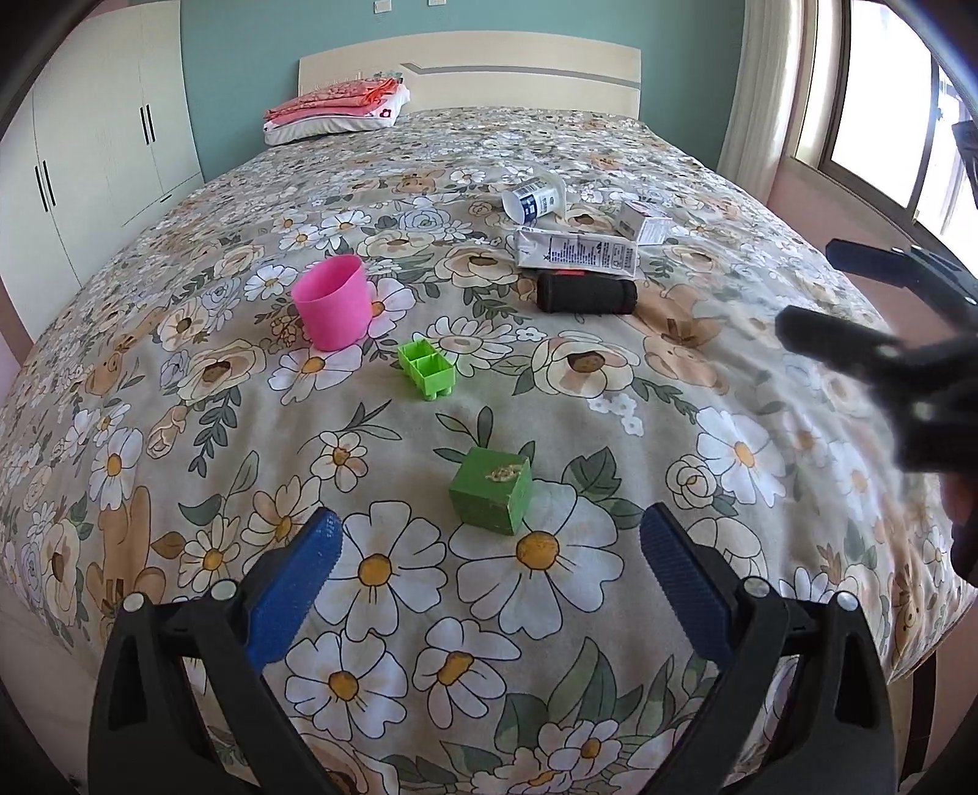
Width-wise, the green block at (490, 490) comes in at 38 mm.
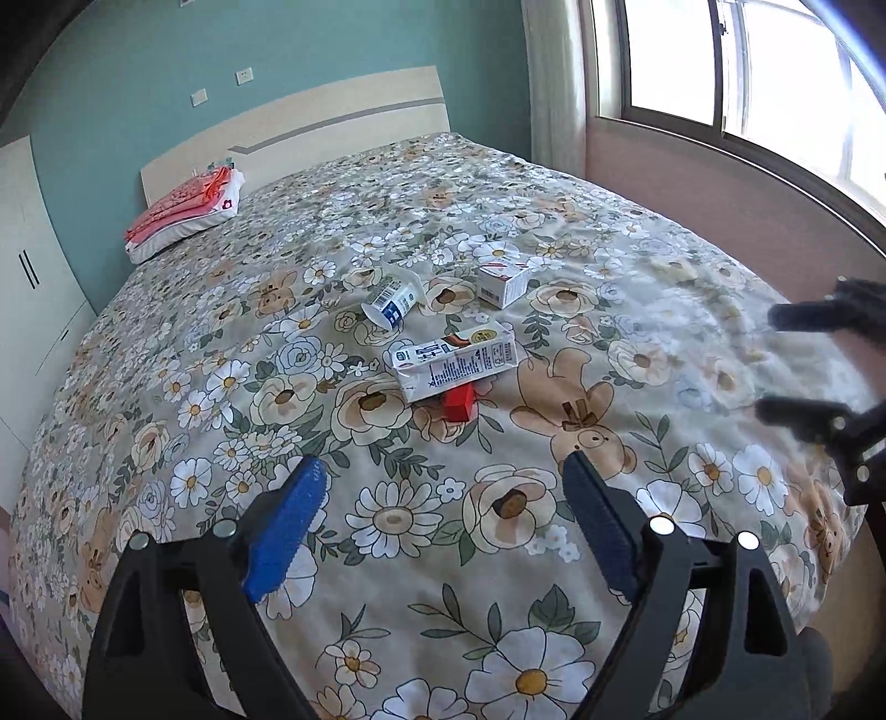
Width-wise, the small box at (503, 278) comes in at 68 mm.
